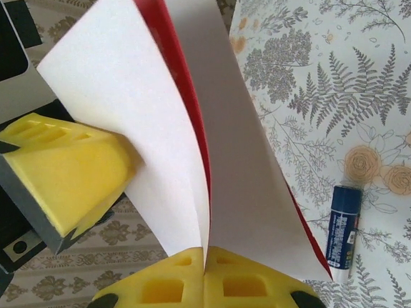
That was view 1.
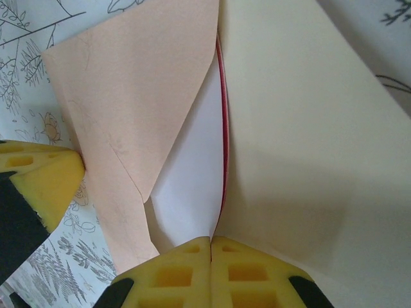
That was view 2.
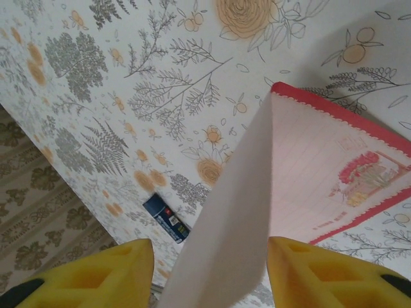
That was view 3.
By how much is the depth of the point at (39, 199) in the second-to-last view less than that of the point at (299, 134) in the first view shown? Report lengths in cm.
26.3 centimetres
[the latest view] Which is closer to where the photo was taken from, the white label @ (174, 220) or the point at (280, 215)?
the point at (280, 215)
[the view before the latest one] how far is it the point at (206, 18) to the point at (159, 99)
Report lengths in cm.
3.3 centimetres
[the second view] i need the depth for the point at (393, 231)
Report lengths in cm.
6.3 centimetres
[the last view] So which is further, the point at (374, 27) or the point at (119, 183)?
the point at (119, 183)
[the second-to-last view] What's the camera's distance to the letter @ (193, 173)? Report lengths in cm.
9.5 centimetres
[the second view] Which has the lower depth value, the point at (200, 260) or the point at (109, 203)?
the point at (200, 260)
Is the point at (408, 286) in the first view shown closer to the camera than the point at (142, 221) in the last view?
yep
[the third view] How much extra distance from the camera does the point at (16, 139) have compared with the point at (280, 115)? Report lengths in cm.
46.6 centimetres
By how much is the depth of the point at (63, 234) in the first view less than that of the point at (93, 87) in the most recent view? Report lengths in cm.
23.1 centimetres
